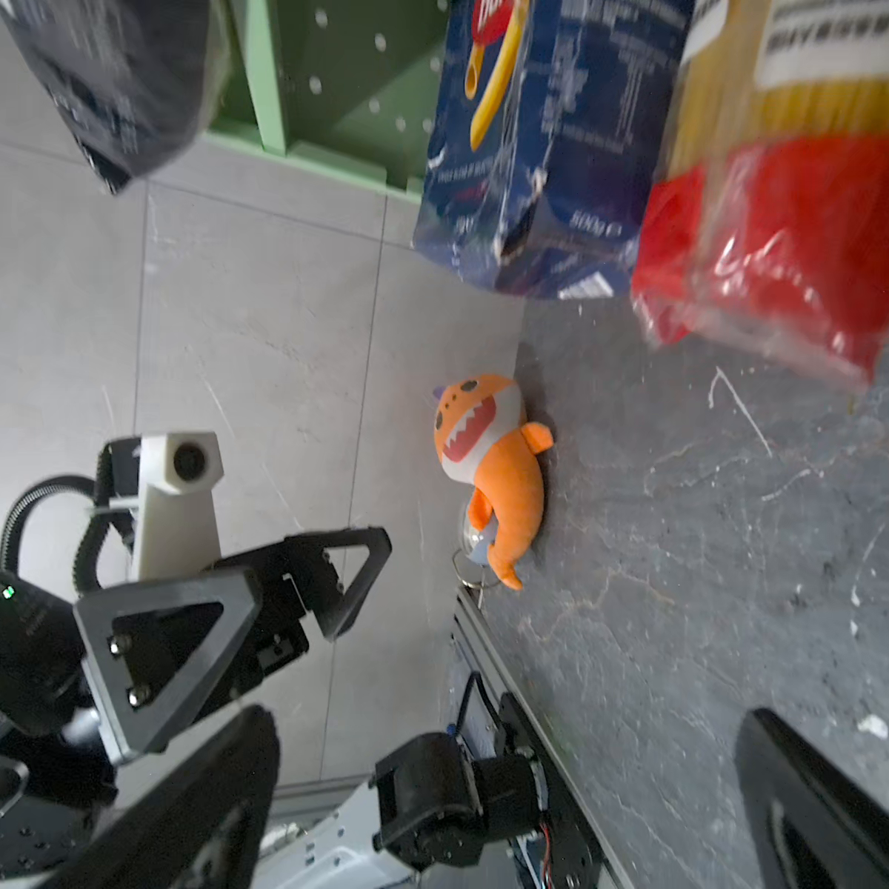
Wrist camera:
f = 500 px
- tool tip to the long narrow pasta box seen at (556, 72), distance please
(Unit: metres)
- The fingertips are 0.16 metres from the long narrow pasta box seen at (556, 72).
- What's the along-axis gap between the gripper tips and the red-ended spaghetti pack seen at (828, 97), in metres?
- Roughly 0.06 metres.
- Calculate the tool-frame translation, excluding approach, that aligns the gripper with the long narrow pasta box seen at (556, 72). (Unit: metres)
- The in-plane displacement from the gripper axis to the long narrow pasta box seen at (556, 72) amounts to 0.02 metres to the right and 0.11 metres up.
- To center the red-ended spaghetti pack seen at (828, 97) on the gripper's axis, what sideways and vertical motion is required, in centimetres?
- The sideways and vertical offset from the gripper's axis to the red-ended spaghetti pack seen at (828, 97) is 7 centimetres to the right and 10 centimetres up.
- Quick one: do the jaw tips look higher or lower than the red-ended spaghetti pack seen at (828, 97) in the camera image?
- In the camera image, the jaw tips appear lower than the red-ended spaghetti pack seen at (828, 97).
